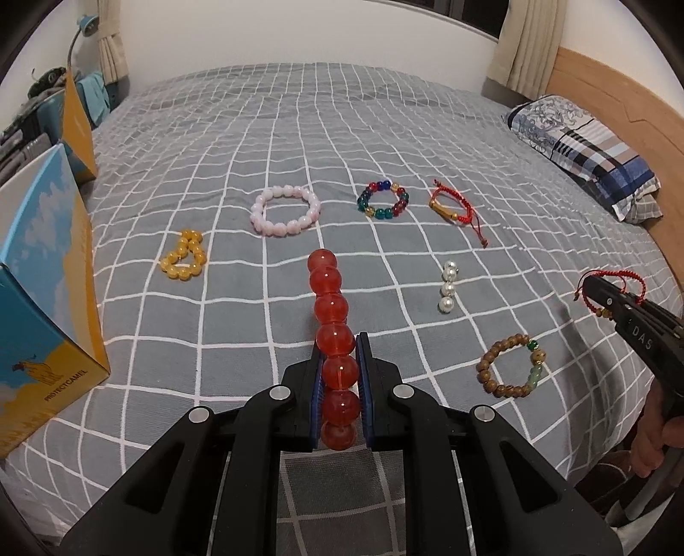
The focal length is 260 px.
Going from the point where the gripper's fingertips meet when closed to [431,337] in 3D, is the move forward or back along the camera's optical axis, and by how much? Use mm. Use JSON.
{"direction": "forward", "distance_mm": 43}

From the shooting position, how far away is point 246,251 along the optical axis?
209 mm

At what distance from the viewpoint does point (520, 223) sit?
29.3 cm

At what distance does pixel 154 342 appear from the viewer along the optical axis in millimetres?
140

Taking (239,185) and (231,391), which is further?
(239,185)

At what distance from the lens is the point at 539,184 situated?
0.41 meters

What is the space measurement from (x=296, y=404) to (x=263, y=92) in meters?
0.88

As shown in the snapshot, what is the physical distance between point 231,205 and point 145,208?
0.11 metres

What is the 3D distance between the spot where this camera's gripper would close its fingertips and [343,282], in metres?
0.08

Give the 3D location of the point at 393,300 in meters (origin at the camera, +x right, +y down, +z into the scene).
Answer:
(0.039, 0.015, 0.191)

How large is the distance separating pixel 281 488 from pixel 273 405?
76 millimetres

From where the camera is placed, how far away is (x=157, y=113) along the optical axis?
1.826ft

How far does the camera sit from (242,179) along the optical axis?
274 mm

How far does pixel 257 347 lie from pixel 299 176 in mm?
207

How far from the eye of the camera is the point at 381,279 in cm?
20.3

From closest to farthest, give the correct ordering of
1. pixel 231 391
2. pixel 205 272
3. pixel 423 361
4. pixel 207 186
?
pixel 231 391 → pixel 423 361 → pixel 205 272 → pixel 207 186

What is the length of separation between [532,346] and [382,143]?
0.38 metres

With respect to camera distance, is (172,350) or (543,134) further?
(543,134)

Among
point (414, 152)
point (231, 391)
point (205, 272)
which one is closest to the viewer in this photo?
point (231, 391)

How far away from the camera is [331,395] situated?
0.09 meters

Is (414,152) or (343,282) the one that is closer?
(343,282)

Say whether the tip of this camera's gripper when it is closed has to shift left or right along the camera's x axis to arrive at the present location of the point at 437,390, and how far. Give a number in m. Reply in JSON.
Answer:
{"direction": "right", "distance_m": 0.061}

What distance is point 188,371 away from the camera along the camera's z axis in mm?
137

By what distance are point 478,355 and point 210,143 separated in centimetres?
46.1

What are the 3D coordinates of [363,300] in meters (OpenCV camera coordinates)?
(0.017, 0.014, 0.190)

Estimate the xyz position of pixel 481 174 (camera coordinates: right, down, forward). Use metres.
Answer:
(0.241, -0.182, 0.377)

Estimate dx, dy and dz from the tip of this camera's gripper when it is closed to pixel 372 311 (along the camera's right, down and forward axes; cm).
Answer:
(2.4, -1.3, 5.4)
